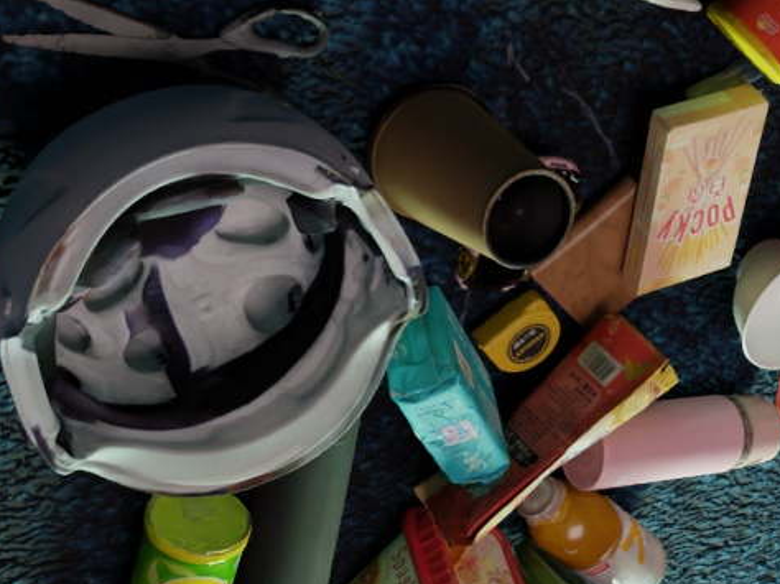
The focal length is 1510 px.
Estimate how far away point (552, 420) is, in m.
1.08
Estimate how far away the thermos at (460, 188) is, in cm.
91.3
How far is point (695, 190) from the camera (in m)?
1.06
